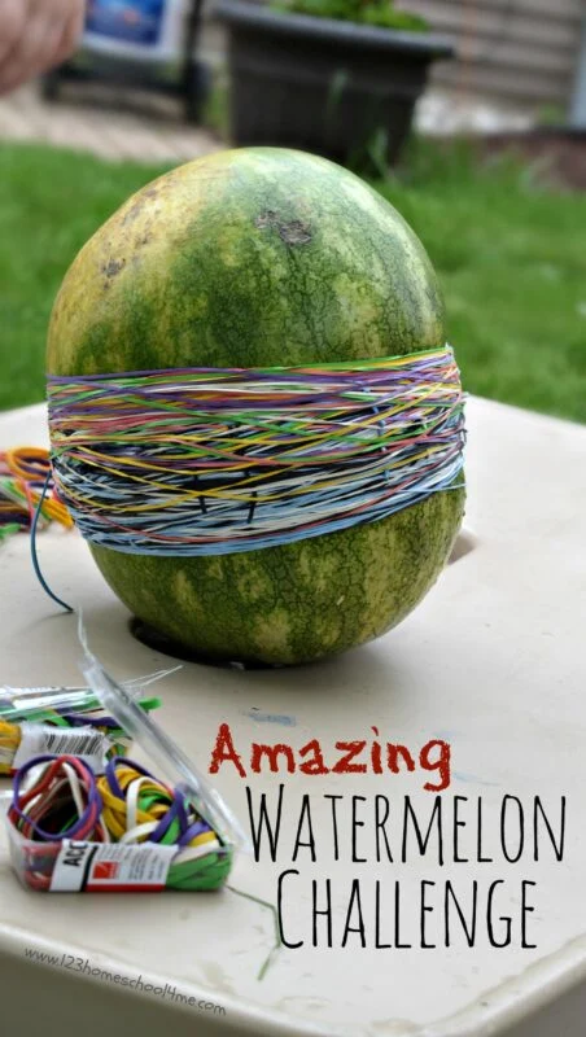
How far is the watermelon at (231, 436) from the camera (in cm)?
123.0
